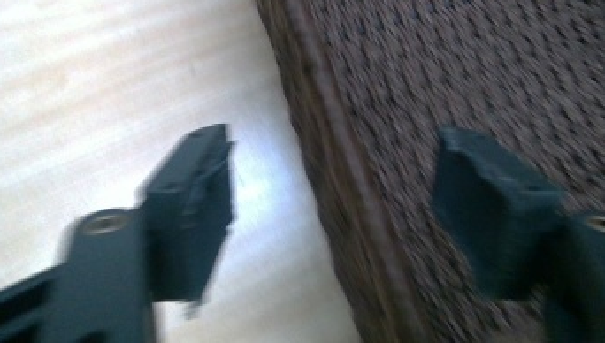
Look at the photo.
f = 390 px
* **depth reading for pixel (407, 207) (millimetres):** 207
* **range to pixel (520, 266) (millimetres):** 77
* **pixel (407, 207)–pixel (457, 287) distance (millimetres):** 47
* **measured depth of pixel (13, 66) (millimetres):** 237
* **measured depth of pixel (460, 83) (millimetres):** 227
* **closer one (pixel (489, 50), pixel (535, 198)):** pixel (535, 198)
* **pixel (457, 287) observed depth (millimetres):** 196
